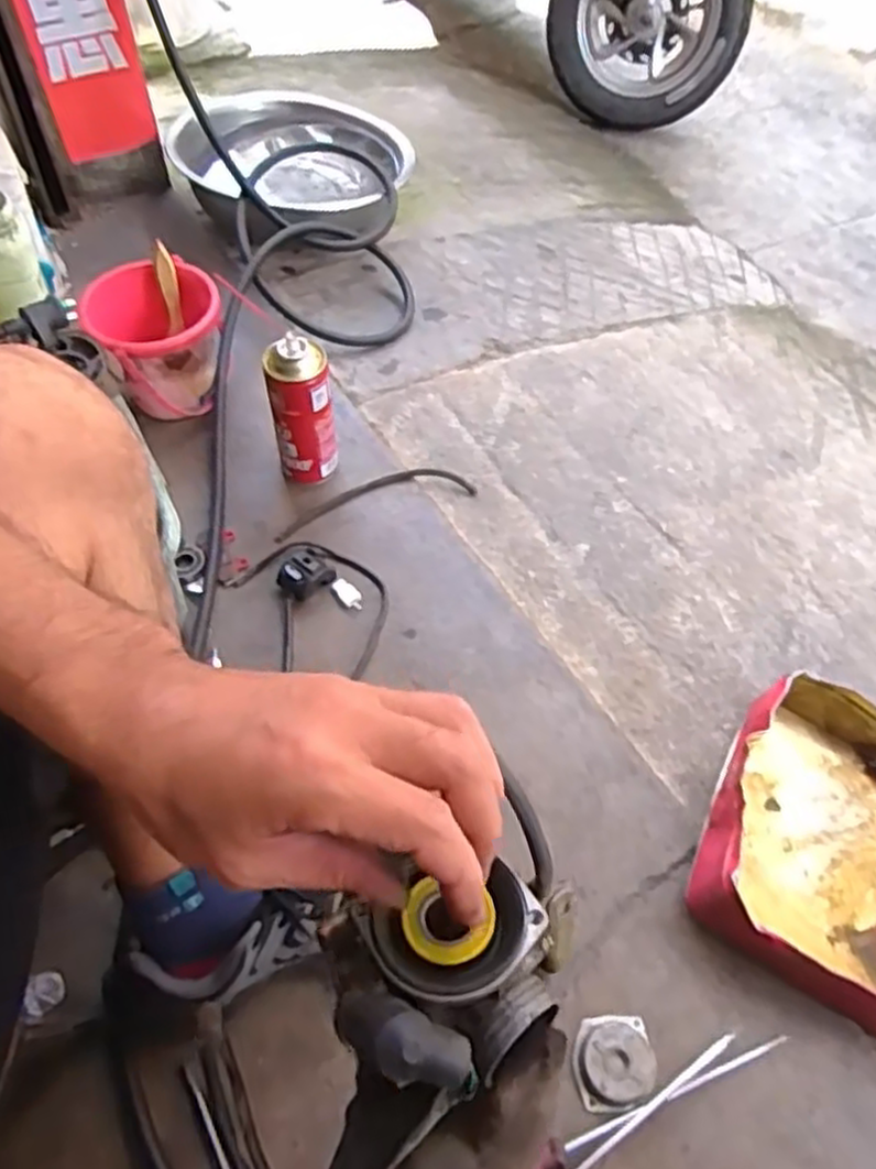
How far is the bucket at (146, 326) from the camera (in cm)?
93.3
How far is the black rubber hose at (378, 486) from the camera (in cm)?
90.1
